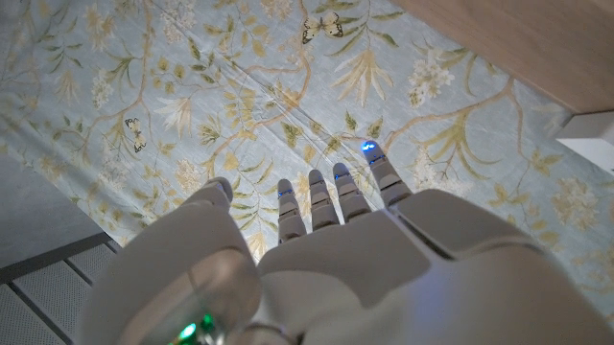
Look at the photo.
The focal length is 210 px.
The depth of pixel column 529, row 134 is 38.2 cm.
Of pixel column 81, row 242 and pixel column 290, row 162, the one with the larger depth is pixel column 81, row 242.
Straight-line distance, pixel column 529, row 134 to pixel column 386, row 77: 26.8 cm.
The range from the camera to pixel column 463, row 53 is 38.9 cm.
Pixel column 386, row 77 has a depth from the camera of 41.9 cm.
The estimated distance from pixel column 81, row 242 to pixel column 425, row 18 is 188.2 cm.
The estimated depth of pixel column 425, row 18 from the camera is 38.5 cm.
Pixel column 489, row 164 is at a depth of 39.8 cm.
